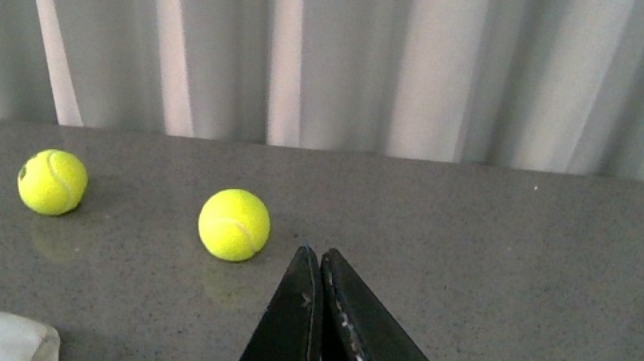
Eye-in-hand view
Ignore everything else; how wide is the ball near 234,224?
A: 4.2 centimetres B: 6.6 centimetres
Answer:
B
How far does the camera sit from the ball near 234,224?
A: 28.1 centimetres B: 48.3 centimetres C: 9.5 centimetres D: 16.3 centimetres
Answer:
B
